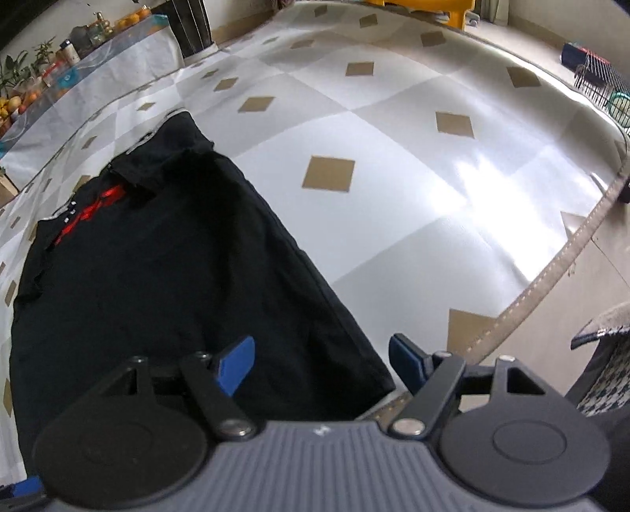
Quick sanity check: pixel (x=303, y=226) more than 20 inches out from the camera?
Nope.
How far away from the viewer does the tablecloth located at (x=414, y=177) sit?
9.6 inches.
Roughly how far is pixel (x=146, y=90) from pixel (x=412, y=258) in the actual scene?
33.3 inches.
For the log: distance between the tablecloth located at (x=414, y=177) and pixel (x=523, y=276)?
5.0 inches.
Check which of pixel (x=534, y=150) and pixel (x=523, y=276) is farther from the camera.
Pixel (x=534, y=150).
